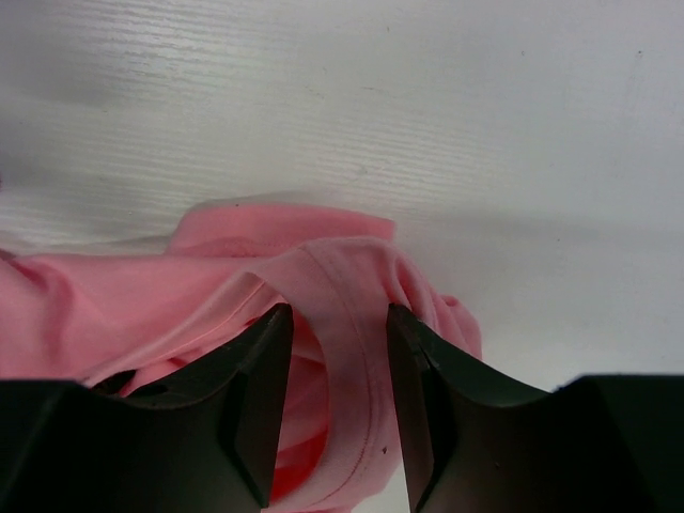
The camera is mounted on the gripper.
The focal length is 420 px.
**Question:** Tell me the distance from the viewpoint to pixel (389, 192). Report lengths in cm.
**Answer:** Approximately 18.4 centimetres

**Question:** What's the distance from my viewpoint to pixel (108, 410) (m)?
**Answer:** Approximately 0.039 metres

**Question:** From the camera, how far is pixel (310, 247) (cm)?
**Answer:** Approximately 13.5 centimetres

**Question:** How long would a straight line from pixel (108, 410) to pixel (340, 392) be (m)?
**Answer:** Approximately 0.105 metres

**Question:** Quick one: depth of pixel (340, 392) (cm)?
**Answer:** Approximately 13.8 centimetres

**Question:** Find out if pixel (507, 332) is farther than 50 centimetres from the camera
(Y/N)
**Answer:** N

